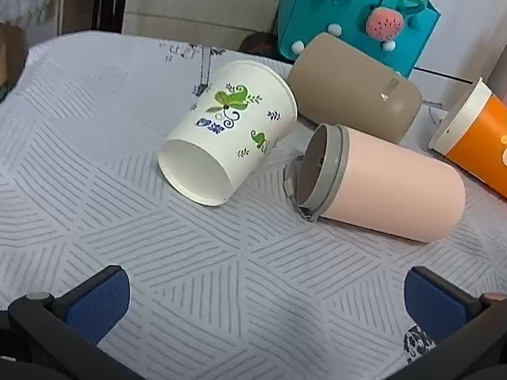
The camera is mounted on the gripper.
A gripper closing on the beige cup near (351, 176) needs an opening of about 5.9cm.
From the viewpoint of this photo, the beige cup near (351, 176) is 26.2cm away.
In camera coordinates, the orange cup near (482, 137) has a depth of 36.9cm.
